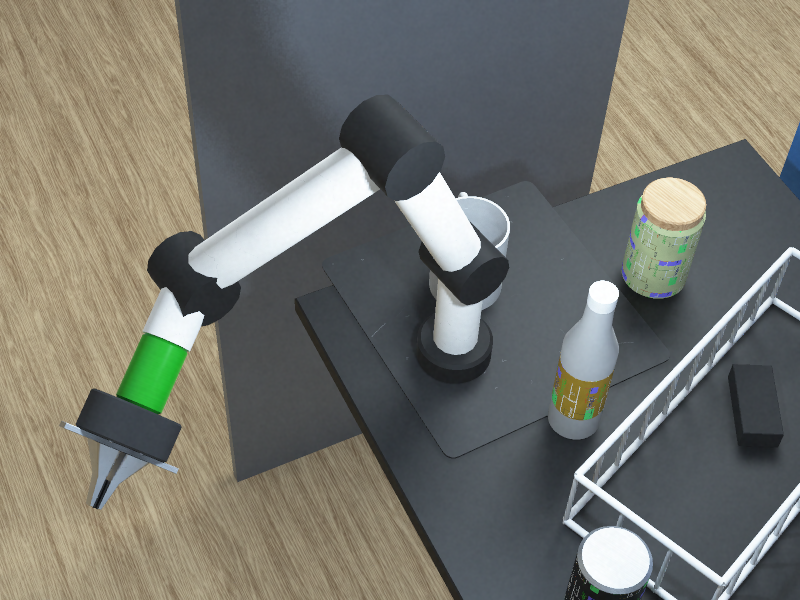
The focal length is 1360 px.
approx. length of the jar seen at (x=664, y=237):
0.15 m
the box seen at (x=755, y=405) length estimate:
0.10 m
true width of the box seen at (x=755, y=405):
0.05 m
the jar seen at (x=664, y=237) width:
0.08 m
